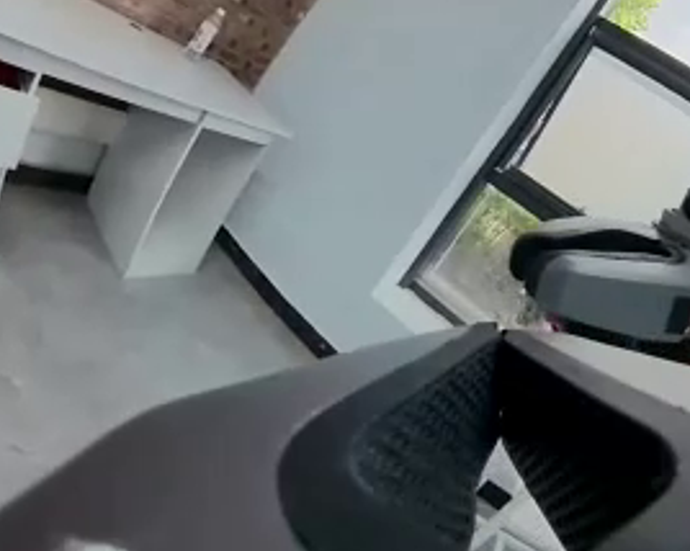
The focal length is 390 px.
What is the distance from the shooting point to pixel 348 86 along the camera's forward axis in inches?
65.25

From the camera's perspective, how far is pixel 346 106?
167.5 centimetres

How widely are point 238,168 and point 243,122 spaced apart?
28.5cm

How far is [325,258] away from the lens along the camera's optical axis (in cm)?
183.4

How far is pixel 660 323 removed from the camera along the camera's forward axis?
13.9cm

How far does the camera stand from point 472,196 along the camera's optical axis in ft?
5.624

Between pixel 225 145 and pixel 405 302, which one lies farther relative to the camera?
pixel 405 302

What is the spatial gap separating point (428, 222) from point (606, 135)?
0.913 meters

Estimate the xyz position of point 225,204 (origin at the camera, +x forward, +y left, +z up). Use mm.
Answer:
(1676, 498, 270)

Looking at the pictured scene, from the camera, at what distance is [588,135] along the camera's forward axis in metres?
1.422

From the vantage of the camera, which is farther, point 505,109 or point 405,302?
point 405,302

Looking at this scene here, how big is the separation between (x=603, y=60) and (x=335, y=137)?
132.5 cm

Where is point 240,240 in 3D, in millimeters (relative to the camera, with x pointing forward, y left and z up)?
(2099, 529, 161)

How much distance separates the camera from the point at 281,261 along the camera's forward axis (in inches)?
77.54

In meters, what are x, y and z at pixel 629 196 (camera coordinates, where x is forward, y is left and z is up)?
(1.380, -1.224, 0.279)

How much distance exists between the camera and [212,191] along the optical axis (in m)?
1.659

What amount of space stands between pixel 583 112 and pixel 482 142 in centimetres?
55.8

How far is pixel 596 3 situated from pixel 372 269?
159.2 centimetres

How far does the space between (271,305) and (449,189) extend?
1.024 meters

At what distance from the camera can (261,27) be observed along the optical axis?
166.0 cm
